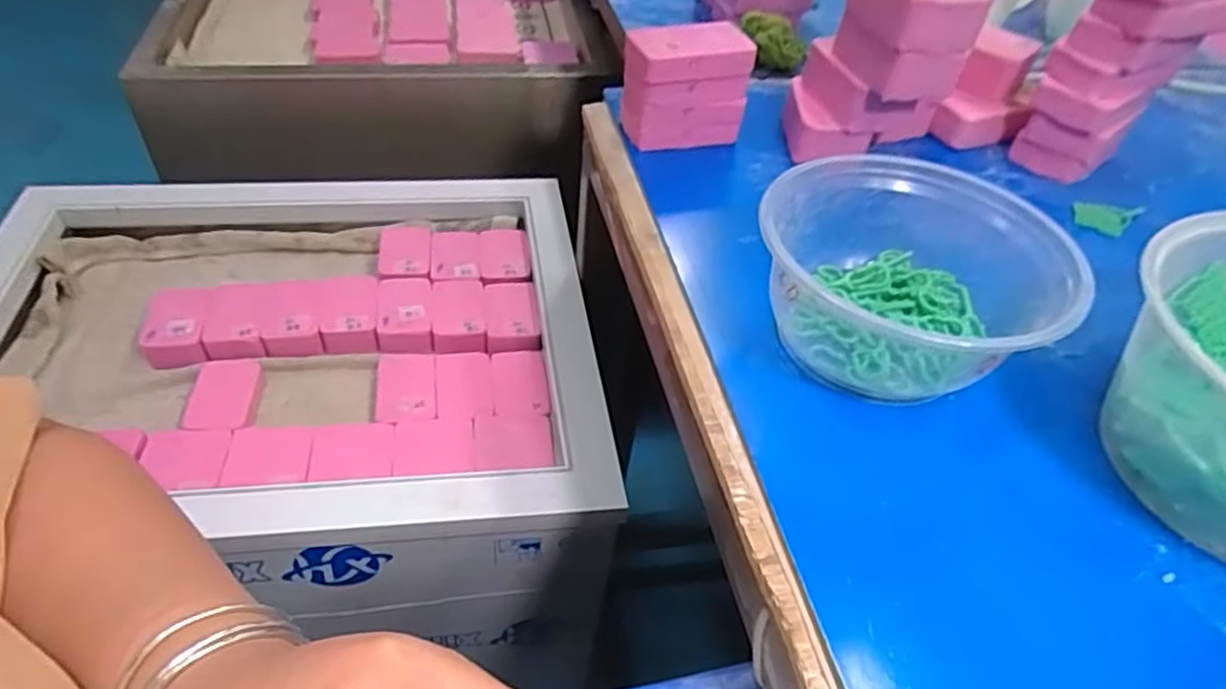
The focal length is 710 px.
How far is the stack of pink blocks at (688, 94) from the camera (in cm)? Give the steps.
Edge pixels: (624, 67), (753, 67)
True size ≈ 8.4 cm
Size in pixels = 753 - 624 = 129 px
Depth = focal length · true size / size in pixels = 710 · 8.4 / 129 = 46.2 cm
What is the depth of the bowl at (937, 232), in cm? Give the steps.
Edge pixels: (768, 282), (1095, 282)
True size ≈ 15.3 cm
Size in pixels = 1095 - 768 = 327 px
Depth = focal length · true size / size in pixels = 710 · 15.3 / 327 = 33.2 cm
